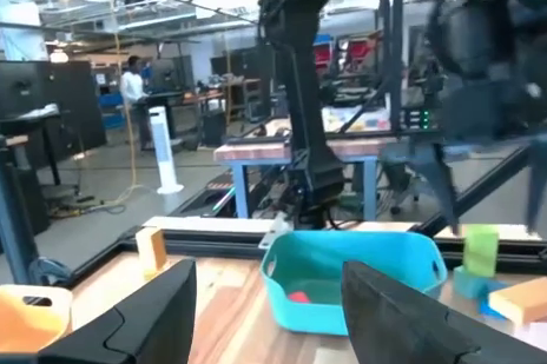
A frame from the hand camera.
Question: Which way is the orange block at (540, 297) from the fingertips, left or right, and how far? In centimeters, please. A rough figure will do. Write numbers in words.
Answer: right twenty-four centimetres

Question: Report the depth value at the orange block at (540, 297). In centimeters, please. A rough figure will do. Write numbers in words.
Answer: thirty-one centimetres

